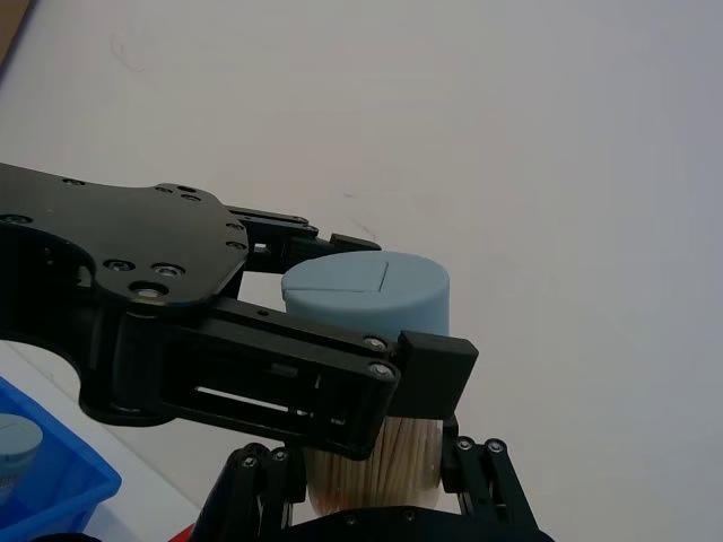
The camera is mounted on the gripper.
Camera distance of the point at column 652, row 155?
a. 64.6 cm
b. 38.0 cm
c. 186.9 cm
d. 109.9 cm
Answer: b.
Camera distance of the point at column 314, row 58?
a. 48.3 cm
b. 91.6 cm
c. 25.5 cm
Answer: a.
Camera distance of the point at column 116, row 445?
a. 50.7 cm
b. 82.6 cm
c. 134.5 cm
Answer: a.
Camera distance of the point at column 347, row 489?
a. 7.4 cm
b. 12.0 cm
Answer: b.
